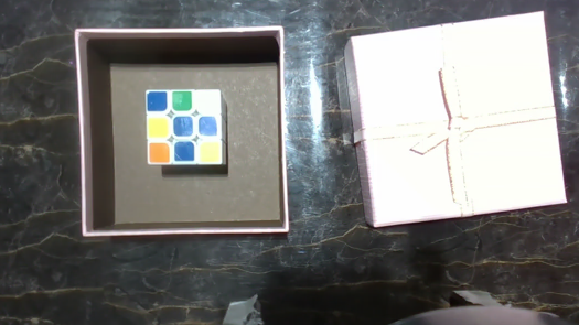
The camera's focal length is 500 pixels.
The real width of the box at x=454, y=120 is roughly 6.1 in.
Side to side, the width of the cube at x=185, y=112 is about 2.3 in.
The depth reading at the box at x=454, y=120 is 15.2 in.
